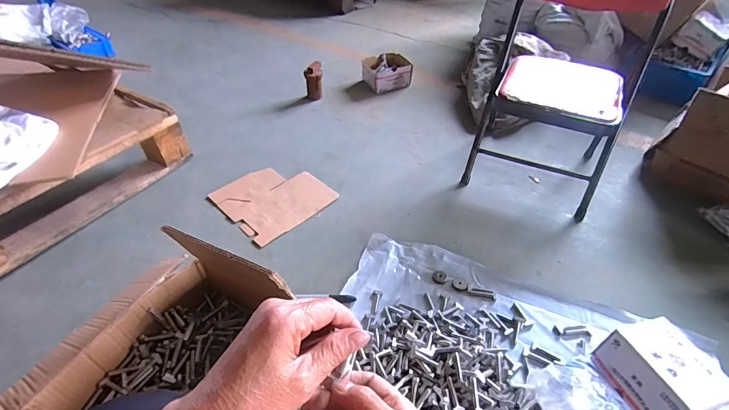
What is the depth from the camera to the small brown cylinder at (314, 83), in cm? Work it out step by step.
Opposite edges: (311, 62), (317, 100)
Real size across the line of sight ≈ 13.9 cm
Size in pixels = √((317 - 311)² + (100 - 62)²) = 38 px
Focal length ≈ 390 px
Distance = focal length · real size / size in pixels = 390 · 13.9 / 38 = 142.7 cm
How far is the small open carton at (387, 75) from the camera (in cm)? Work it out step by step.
Opposite edges: (361, 73), (412, 73)
Real size across the line of sight ≈ 20.1 cm
Size in pixels = 412 - 361 = 51 px
Distance = focal length · real size / size in pixels = 390 · 20.1 / 51 = 153.7 cm
